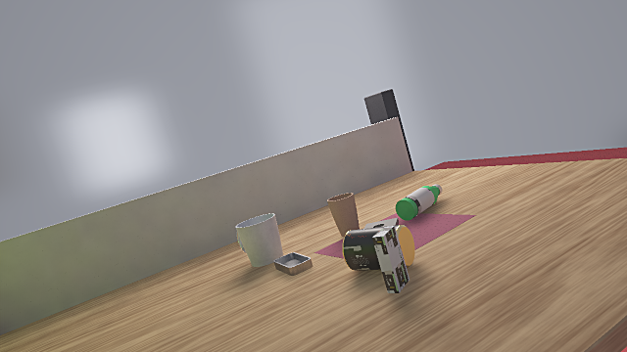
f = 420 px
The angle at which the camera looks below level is 6 deg.
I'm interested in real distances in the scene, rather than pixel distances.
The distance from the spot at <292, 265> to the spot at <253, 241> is 11.7 cm.
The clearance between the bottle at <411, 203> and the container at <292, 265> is 26.1 cm.
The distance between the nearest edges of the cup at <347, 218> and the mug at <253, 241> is 13.0 cm.
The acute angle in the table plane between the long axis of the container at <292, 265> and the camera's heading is 26 deg.
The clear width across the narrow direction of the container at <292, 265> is 4.8 cm.
